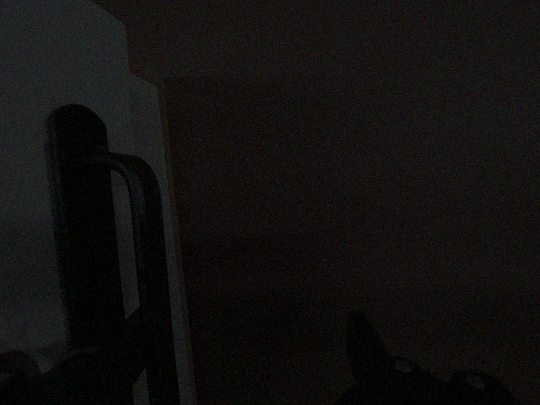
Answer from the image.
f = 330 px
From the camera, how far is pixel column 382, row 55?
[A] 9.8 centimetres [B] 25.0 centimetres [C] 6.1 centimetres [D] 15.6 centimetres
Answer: B
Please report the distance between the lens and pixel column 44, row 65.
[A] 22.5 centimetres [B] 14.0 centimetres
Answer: B
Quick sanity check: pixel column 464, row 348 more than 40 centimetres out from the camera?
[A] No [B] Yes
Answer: A
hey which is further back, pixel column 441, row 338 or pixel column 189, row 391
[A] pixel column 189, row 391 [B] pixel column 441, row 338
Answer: A
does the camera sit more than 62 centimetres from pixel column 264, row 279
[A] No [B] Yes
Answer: A
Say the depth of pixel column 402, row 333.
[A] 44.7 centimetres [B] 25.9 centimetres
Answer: B
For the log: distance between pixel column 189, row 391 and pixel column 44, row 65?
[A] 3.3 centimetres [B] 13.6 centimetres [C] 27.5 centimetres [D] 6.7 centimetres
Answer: C
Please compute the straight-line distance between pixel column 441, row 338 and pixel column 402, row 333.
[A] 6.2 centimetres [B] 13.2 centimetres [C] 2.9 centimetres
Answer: C
